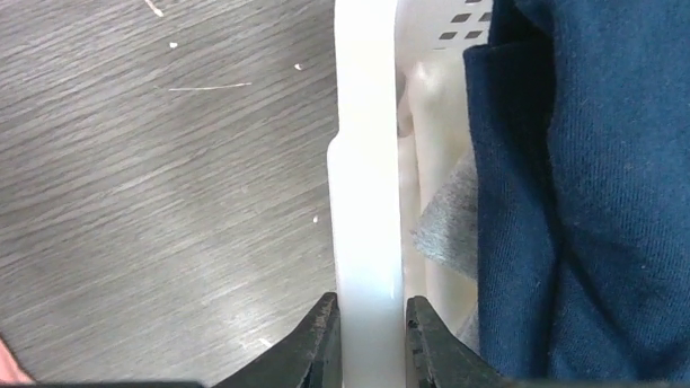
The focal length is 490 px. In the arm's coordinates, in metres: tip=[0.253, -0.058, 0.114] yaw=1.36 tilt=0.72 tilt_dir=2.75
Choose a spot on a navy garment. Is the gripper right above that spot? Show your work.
Navy garment: at (662, 80)
Going straight down, the gripper lands at: (343, 244)
Error right in the image: about 0.064 m
Error up in the image: about 0.060 m
Image right, in the arm's axes = (cos(yaw), sin(yaw)) = (cos(1.36), sin(1.36)) = (0.209, 0.978)
Image up, in the arm's axes = (-sin(yaw), cos(yaw)) = (-0.978, 0.209)
Move = error right * image right + error up * image up = 0.064 * (0.209, 0.978) + 0.060 * (-0.978, 0.209) = (-0.045, 0.075) m
Goal = tip + move = (0.253, -0.058) + (-0.045, 0.075) = (0.208, 0.017) m
Length of the move = sqrt((-0.045)^2 + 0.075^2) = 0.087 m
Lined up (within 0.02 m)? 0.087 >= 0.02, so no
